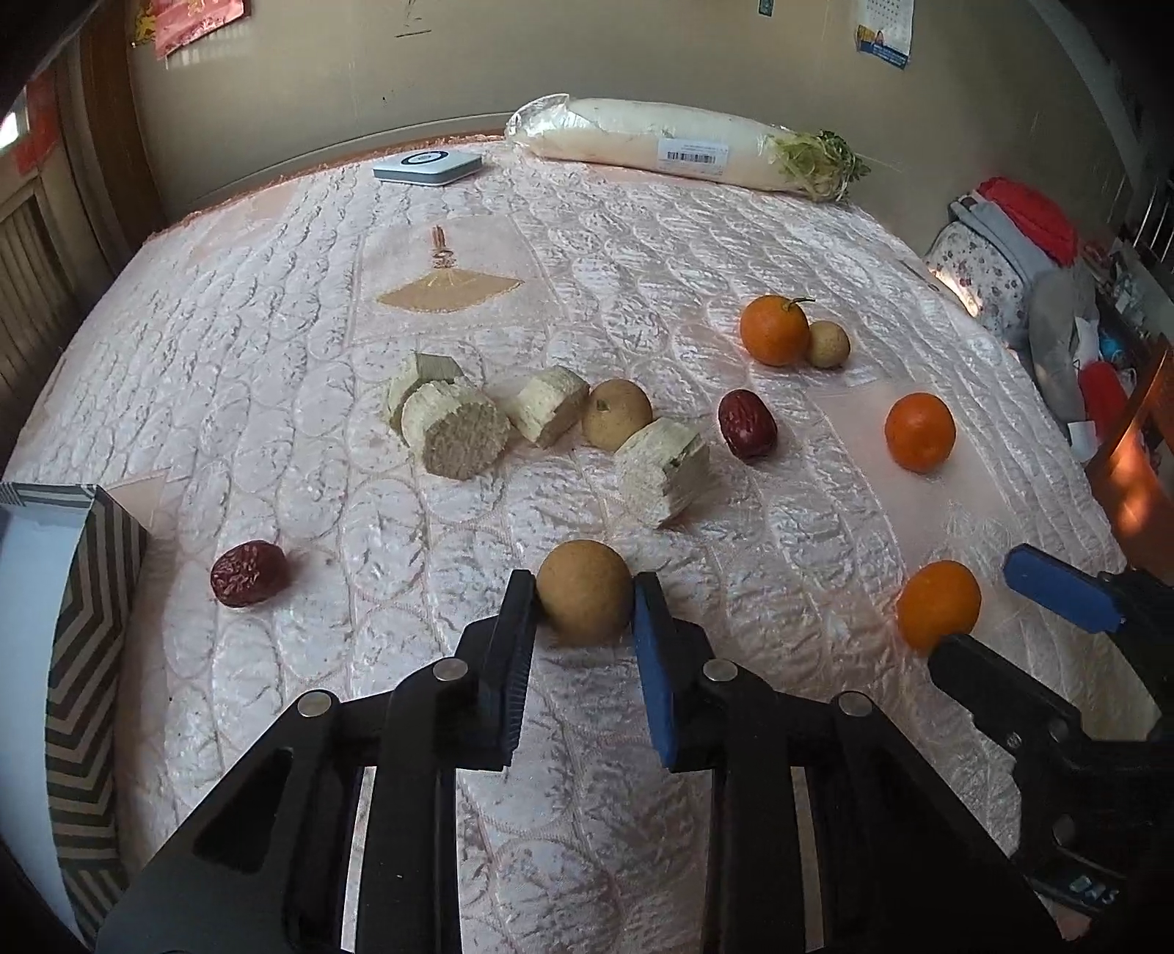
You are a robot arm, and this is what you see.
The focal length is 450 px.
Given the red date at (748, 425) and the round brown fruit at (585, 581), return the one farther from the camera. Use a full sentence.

When the red date at (748, 425) and the round brown fruit at (585, 581) are compared by camera distance, the farther is the red date.

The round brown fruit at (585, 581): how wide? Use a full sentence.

The round brown fruit at (585, 581) is roughly 2.4 centimetres across.

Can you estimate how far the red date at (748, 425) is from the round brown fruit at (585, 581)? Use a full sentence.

The round brown fruit at (585, 581) and the red date at (748, 425) sit about 8.4 centimetres from each other.

